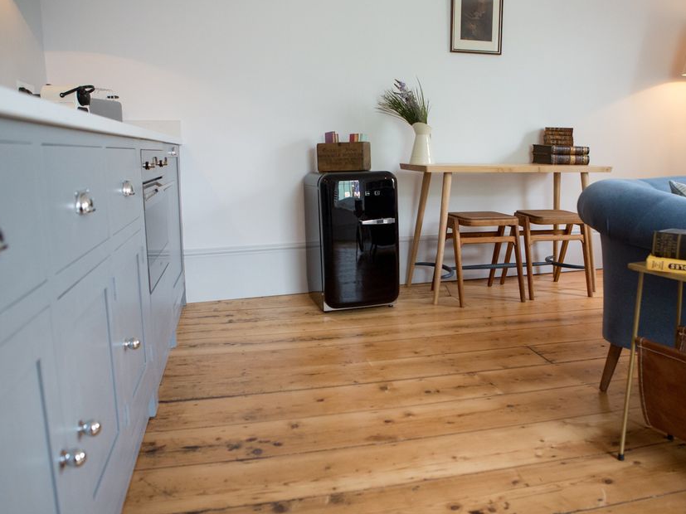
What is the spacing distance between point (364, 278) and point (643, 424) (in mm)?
1553

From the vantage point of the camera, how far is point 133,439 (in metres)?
1.43

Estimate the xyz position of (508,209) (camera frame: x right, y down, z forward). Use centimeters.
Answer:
(114, -33, 370)

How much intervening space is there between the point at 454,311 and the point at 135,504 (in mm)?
2001

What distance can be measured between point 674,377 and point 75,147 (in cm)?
150

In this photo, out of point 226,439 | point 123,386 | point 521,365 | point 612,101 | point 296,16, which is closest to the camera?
point 123,386

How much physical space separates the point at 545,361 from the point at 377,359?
704 millimetres

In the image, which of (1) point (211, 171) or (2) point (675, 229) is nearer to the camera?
(2) point (675, 229)

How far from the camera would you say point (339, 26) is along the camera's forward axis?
3208 mm

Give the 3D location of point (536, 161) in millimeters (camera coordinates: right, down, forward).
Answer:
(1261, -624, 3491)

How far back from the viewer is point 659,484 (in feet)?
4.51

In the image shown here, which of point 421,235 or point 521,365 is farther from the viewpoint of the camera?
point 421,235

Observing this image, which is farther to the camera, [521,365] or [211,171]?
[211,171]

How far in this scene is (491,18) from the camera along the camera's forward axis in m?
3.43

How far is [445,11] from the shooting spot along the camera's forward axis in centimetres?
336

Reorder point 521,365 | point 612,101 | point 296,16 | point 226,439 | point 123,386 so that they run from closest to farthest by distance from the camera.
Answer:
point 123,386 → point 226,439 → point 521,365 → point 296,16 → point 612,101

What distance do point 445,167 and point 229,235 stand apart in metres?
1.31

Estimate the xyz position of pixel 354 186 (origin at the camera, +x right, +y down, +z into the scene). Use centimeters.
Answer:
(6, -36, 280)

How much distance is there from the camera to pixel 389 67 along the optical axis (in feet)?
10.9

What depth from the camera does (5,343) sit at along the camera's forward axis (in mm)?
682

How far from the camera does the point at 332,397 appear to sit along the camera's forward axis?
6.36ft

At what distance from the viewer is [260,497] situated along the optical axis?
1.37 meters

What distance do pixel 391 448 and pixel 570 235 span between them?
2113 mm
